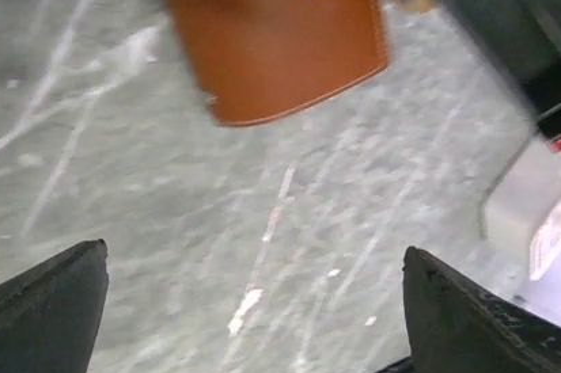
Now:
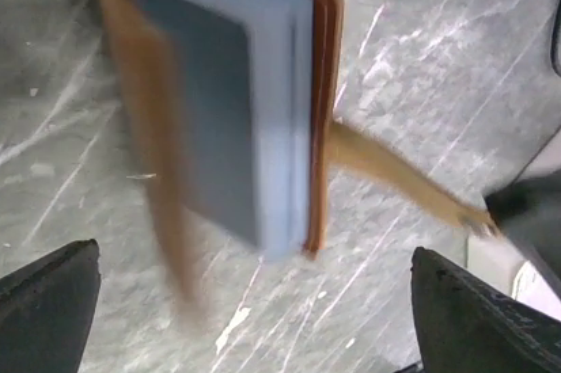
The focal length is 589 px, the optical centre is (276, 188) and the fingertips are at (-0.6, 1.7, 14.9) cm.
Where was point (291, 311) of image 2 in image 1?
[304, 290]
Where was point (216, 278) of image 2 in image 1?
[222, 261]
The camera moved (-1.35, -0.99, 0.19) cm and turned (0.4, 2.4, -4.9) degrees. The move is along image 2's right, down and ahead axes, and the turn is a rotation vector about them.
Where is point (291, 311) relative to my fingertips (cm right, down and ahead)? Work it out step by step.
Match in image 1: (304, 290)
Lens distortion: small
Without the rotation = (304, 290) rotated by (-0.4, -2.4, 4.9) degrees = (270, 295)
Parallax in x = 270 - 291 = -21 px
Pixels from centre = 270 - 276 = -6 px
Depth = (focal length * move right - pixels from centre * move ahead) / parallax = (589 * (-1.35) - (-6) * 0.19) / (-21) = (-795.15 - (-1.14)) / (-21) = -794.01 / (-21) = 37.8 cm
Right of the camera = (x - centre x) * depth / focal length = (291 - 276) * 37.8 / 589 = 1.0 cm
Down from the camera = (y - centre y) * depth / focal length = (311 - 188) * 37.8 / 589 = 7.9 cm
Offset = (right, down, depth) - fingertips = (1.0, 7.9, 37.8) - (-0.6, 1.7, 14.9) = (1.6, 6.2, 22.9) cm
Between the fingers? no
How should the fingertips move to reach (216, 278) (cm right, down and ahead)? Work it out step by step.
Match in image 1: (222, 261)
Lens distortion: small
Without the rotation = (222, 261) rotated by (-0.4, -2.4, 4.9) degrees = (191, 260)
Parallax in x = 191 - 216 = -25 px
Pixels from centre = 191 - 276 = -85 px
Depth = (focal length * move right - pixels from centre * move ahead) / parallax = (589 * (-1.35) - (-85) * 0.19) / (-25) = (-795.15 - (-16.15)) / (-25) = -779 / (-25) = 31.2 cm
Right of the camera = (x - centre x) * depth / focal length = (216 - 276) * 31.2 / 589 = -3.2 cm
Down from the camera = (y - centre y) * depth / focal length = (278 - 188) * 31.2 / 589 = 4.8 cm
Offset = (right, down, depth) - fingertips = (-3.2, 4.8, 31.2) - (-0.6, 1.7, 14.9) = (-2.6, 3.1, 16.3) cm
Between the fingers? no
